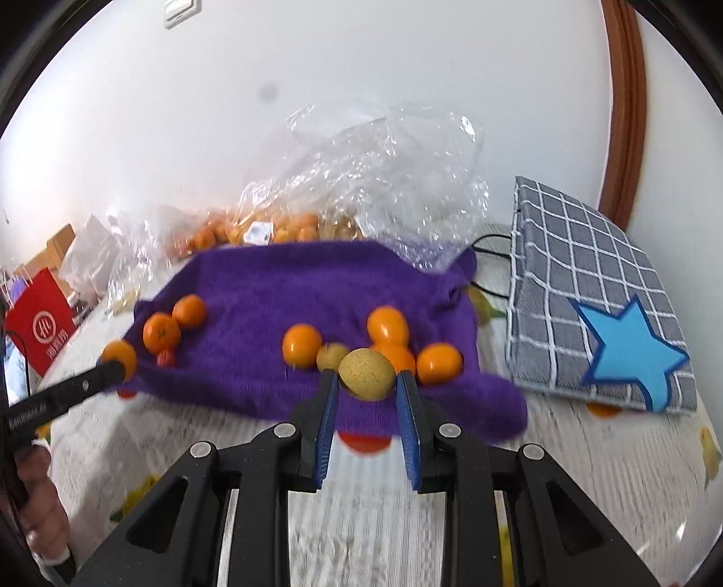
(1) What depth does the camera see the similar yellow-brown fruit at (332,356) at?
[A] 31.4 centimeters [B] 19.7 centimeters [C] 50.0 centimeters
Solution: B
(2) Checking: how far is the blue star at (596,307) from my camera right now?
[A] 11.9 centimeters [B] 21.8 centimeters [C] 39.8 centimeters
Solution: B
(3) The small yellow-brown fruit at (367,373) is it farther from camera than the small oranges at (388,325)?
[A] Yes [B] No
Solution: B
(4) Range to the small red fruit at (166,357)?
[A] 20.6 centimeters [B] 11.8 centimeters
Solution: A
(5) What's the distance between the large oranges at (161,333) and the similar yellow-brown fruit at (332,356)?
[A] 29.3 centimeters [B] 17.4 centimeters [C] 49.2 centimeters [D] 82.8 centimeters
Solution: B
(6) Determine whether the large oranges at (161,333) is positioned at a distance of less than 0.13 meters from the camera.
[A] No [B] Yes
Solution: A
